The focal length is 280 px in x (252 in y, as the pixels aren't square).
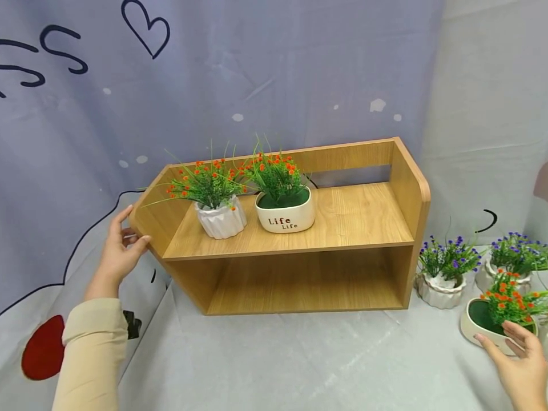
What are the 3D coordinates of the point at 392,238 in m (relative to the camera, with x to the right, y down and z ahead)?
(0.209, 0.065, 0.483)

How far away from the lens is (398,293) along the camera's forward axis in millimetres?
646

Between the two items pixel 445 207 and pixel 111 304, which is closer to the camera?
pixel 111 304

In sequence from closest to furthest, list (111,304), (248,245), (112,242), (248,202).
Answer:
(111,304)
(112,242)
(248,245)
(248,202)

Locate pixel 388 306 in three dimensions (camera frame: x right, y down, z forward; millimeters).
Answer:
(268, 262, 639)

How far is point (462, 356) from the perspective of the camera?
1.750ft

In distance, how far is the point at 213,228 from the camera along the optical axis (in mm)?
556

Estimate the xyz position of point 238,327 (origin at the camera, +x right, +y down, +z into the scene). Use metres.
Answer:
(-0.087, 0.333, 0.691)

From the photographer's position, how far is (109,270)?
0.442m

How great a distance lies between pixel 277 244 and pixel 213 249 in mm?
131

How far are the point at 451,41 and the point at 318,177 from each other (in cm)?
35.1

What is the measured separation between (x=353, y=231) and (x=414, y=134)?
0.261 m

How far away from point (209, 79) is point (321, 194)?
1.124ft

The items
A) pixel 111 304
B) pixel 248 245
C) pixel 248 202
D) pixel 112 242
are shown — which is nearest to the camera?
pixel 111 304

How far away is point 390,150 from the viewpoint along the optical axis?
55.9 cm

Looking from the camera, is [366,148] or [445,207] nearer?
[366,148]

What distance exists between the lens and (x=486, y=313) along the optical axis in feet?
1.771

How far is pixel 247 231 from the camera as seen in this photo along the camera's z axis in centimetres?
58.8

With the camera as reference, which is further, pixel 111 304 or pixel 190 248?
pixel 190 248

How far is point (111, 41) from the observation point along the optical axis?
51.9 cm

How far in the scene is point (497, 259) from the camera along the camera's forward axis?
58.9 cm

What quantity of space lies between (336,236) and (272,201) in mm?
142

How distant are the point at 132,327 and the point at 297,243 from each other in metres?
0.299
